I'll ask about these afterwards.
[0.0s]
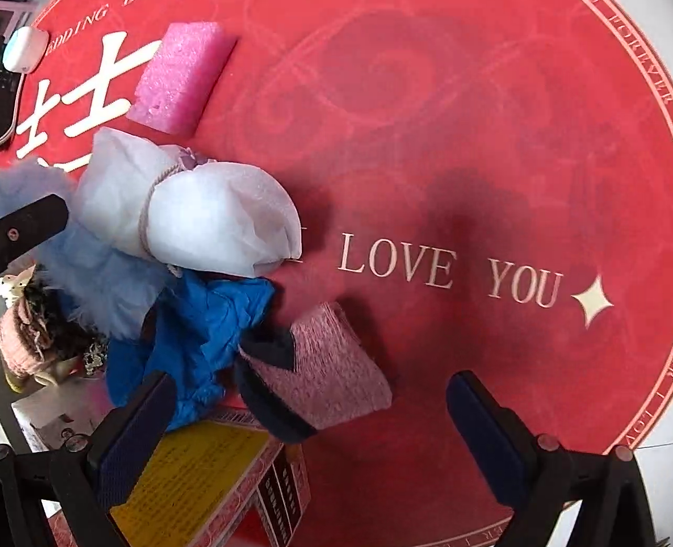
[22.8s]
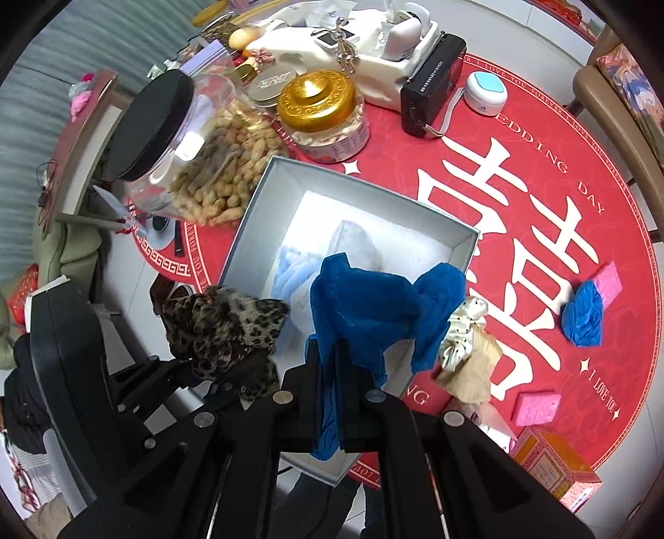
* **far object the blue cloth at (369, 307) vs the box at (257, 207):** box
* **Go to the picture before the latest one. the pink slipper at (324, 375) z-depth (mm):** 127
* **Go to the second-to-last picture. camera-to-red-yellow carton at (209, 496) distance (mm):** 106
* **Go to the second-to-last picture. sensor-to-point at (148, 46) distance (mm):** 161
